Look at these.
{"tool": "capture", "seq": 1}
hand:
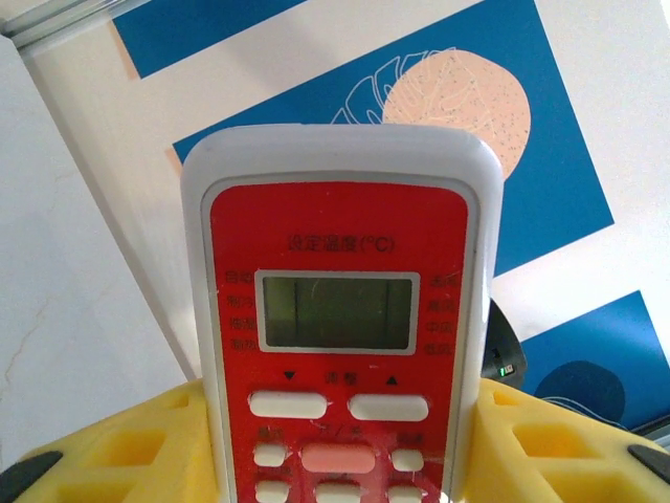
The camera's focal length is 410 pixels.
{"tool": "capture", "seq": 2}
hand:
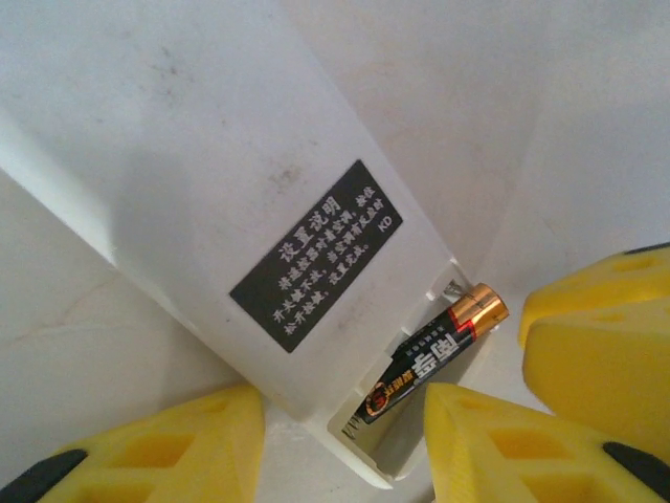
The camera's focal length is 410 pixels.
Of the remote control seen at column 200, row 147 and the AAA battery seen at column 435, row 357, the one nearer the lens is the remote control.
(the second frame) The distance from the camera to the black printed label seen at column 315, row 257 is 7.8cm.
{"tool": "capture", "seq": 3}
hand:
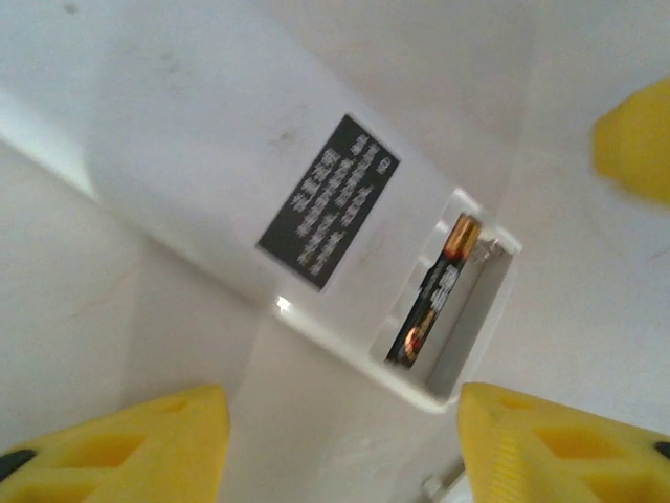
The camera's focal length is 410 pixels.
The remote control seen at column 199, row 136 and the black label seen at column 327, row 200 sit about 2.9cm from each other.
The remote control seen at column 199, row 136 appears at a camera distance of 7.9cm.
